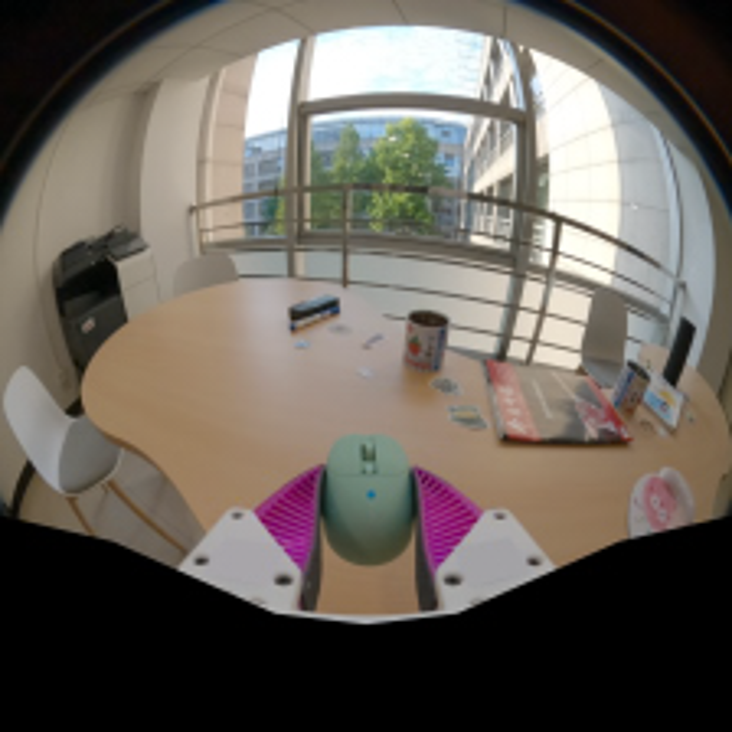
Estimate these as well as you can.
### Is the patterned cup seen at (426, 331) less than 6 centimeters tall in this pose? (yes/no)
no

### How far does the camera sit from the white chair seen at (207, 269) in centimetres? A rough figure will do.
123 centimeters

